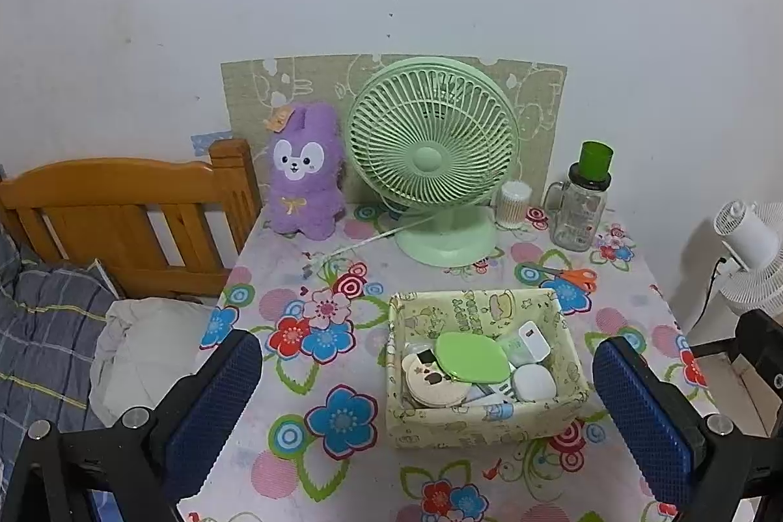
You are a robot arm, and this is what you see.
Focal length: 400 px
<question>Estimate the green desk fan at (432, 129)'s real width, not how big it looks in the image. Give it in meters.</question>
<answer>0.212 meters</answer>
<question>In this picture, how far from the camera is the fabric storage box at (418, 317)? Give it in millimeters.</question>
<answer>466 millimeters</answer>
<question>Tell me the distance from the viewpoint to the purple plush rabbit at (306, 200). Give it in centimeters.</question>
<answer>63.5 centimeters</answer>
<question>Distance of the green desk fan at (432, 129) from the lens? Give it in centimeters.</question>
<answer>45.0 centimeters</answer>
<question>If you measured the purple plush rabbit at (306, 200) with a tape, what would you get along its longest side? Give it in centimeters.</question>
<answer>22.1 centimeters</answer>
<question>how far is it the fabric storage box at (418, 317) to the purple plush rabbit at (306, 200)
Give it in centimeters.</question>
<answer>29.1 centimeters</answer>
